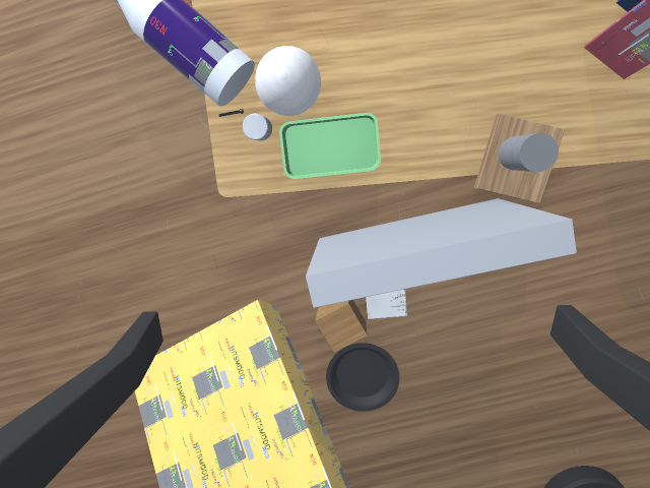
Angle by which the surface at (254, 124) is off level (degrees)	0°
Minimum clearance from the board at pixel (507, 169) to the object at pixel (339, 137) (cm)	9 cm
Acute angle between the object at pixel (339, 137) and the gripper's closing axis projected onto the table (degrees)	5°
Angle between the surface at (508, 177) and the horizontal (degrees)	0°
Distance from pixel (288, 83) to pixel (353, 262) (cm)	16 cm
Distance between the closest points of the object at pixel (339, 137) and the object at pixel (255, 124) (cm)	1 cm
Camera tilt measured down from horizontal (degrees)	78°
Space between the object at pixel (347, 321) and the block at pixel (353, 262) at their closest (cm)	4 cm
